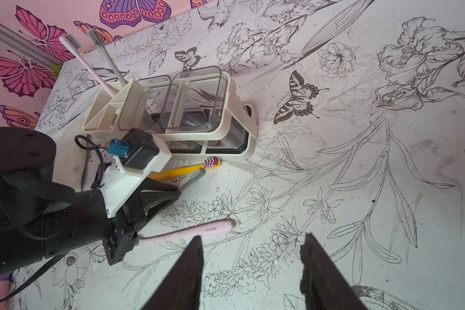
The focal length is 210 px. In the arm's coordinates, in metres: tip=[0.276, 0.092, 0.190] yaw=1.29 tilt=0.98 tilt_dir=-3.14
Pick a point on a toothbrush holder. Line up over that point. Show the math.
Toothbrush holder: pixel (97, 117)
Going straight down, the gripper lands at: (313, 243)
Gap right in the picture ≈ -0.272 m
Gap up in the picture ≈ 0.153 m
Picture right, in the arm's axes = (cos(yaw), sin(yaw)) = (cos(1.29), sin(1.29)) = (0.277, 0.961)
Picture up, in the arm's axes = (-sin(yaw), cos(yaw)) = (-0.961, 0.277)
Move = gap right × picture right + gap up × picture up = -0.272 × (0.277, 0.961) + 0.153 × (-0.961, 0.277) = (-0.222, -0.219) m
Target = tip + move = (0.276, 0.092) + (-0.222, -0.219) = (0.054, -0.127) m
Length of the move = √((-0.222)² + (-0.219)²) = 0.312 m
Lined up already (within 0.02 m)? 0.312 ≥ 0.02, so no
